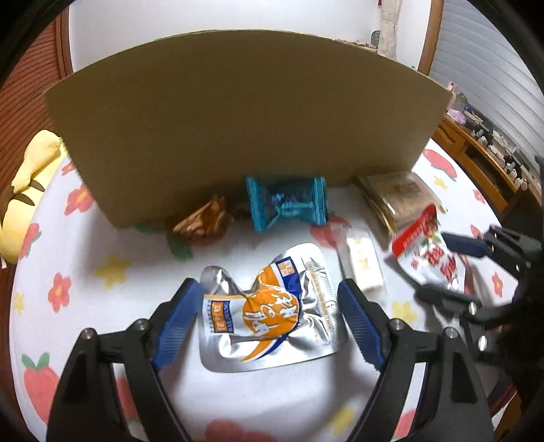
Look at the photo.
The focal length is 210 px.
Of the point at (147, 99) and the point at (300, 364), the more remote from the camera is the point at (300, 364).
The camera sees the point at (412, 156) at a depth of 6.9 in.
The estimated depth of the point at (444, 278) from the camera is 4.9 in.
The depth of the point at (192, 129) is 3.8 in.
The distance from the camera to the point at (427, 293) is 4.6 in.
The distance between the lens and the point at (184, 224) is 4.9 in.
